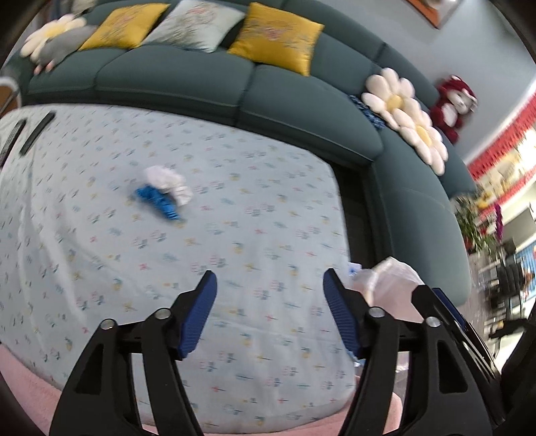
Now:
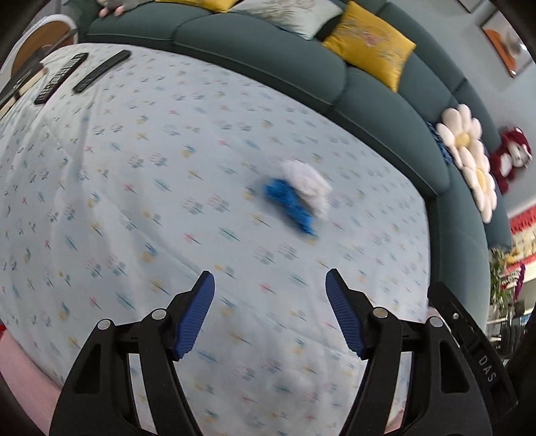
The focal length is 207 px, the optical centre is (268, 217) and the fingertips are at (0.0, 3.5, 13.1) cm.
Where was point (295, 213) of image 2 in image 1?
[160, 205]
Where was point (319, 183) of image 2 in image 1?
[171, 177]
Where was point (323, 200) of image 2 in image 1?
[178, 189]
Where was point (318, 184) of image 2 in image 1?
[170, 178]
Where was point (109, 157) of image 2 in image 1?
[46, 198]
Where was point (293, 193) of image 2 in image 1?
[157, 191]
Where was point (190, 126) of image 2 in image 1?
[92, 163]
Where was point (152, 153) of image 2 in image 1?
[70, 189]
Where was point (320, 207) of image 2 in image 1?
[177, 196]
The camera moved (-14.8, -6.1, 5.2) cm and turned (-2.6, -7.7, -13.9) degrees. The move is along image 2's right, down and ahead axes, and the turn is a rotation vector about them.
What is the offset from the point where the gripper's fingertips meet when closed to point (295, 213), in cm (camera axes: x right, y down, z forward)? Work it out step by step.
Same point in image 1: (160, 205)
Lens distortion: too large to triangulate
Depth by eye: about 25.2 cm
Right of the camera = (x - centre x) * depth / focal length = (295 - 268) * 25.2 / 207 = 3.3 cm
Down from the camera = (y - centre y) * depth / focal length = (213 - 217) * 25.2 / 207 = -0.5 cm
From the fingertips = (right, down, depth) - fingertips = (3.3, -0.5, 25.2) - (0.0, 3.5, 13.1) = (3.3, -4.0, 12.1) cm
Between the fingers? no
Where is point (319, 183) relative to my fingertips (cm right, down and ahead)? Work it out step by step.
Same point in image 1: (171, 177)
Lens distortion: too large to triangulate
Depth by eye: about 23.8 cm
Right of the camera: about 6.0 cm
Down from the camera: about -4.0 cm
From the fingertips = (right, down, depth) - fingertips = (6.0, -4.0, 23.8) - (0.0, 3.5, 13.1) = (6.0, -7.5, 10.7) cm
Between the fingers? no
